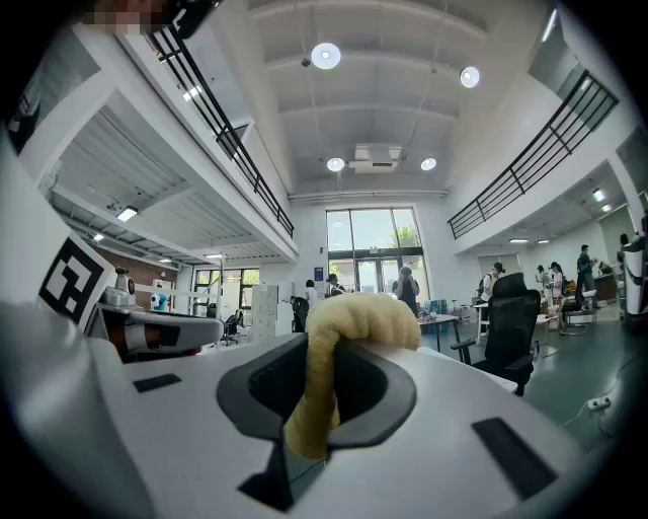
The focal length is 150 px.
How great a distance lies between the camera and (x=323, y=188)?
17.775 feet

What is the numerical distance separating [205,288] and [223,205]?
17.910 feet

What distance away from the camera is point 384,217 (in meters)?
5.54

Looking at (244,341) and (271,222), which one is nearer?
(271,222)

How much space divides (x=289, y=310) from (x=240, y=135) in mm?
4917

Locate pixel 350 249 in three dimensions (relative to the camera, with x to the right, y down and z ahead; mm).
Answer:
(1014, -279, 5367)

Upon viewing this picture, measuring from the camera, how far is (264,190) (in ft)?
11.73

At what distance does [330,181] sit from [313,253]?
282.1 centimetres

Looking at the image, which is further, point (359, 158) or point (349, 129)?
point (359, 158)

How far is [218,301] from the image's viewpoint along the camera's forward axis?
1720 millimetres

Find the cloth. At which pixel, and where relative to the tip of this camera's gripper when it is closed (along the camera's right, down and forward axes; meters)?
(339, 335), offset (0.018, -0.006, -0.019)

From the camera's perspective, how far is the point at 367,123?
11.558ft

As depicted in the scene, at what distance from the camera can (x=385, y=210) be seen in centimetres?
562.8

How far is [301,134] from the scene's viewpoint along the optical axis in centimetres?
386.0

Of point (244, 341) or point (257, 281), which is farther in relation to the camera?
point (257, 281)

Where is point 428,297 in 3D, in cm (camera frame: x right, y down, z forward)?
(357.5, 133.6, 444.6)

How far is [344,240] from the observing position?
18.004ft

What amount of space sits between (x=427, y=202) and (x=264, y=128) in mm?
6138
